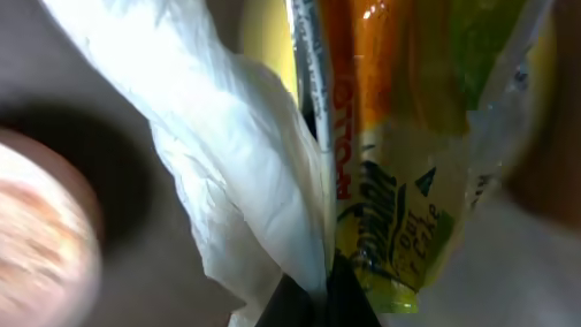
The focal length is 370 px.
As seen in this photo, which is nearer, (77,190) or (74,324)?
(77,190)

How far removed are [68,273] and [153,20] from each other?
0.654 feet

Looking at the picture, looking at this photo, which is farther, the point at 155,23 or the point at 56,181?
the point at 56,181

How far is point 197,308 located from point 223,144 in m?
0.214

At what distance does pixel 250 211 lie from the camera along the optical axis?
86 millimetres

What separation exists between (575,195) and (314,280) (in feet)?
1.057

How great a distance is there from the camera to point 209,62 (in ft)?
0.251

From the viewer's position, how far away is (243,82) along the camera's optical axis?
3.06 inches

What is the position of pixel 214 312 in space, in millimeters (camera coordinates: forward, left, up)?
(266, 52, -103)

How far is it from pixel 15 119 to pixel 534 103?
33.6cm

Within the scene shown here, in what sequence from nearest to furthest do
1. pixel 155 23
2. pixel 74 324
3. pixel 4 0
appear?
pixel 155 23
pixel 4 0
pixel 74 324

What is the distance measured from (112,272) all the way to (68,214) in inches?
2.01

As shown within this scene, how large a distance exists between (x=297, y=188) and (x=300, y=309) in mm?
25

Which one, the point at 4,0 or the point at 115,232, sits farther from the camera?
the point at 115,232

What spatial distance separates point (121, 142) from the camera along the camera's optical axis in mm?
222

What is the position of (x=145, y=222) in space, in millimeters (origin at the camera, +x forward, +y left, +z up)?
(239, 90, -37)

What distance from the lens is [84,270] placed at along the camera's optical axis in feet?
0.730

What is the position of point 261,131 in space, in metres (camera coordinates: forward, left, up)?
(0.080, 0.006, 0.007)

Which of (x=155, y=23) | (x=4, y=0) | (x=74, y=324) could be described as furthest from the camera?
(x=74, y=324)

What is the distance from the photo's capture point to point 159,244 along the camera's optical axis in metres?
0.245

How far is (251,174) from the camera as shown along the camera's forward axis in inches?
3.26

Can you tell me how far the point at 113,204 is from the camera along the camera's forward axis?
23.2cm

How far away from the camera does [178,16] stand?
0.074 m
